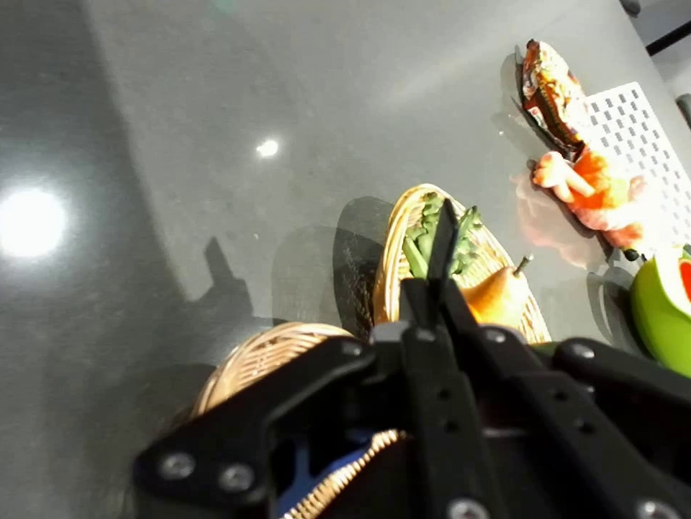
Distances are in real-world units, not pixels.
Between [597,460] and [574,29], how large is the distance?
3.957 ft

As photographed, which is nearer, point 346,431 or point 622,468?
point 622,468

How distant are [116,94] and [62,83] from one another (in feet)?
0.097

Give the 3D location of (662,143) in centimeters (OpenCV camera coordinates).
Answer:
(56.4, -20.7, 95.0)

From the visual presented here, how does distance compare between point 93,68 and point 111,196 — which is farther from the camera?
point 93,68

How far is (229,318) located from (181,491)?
0.235 m

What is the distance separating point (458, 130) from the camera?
592 millimetres

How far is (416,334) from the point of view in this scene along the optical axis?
0.422 feet

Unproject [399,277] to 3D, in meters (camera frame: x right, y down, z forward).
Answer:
(0.034, 0.012, 0.336)

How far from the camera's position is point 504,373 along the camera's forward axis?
0.111m

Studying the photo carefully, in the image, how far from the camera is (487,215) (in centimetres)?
56.4

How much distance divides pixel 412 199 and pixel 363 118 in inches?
6.36

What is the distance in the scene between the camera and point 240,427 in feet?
0.307

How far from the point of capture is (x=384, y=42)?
55.0 cm

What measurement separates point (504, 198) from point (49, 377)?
1.637ft

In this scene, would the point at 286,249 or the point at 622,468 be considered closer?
the point at 622,468

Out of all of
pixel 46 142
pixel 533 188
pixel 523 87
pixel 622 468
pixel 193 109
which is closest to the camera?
pixel 622 468

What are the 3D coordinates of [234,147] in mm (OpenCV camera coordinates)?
(-76, -77, 360)

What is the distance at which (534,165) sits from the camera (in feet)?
2.296

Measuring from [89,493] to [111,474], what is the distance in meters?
0.012

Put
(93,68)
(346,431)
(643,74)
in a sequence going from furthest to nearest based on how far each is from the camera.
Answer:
(643,74)
(93,68)
(346,431)

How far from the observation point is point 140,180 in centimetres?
30.3

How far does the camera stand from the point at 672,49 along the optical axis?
282.5 centimetres
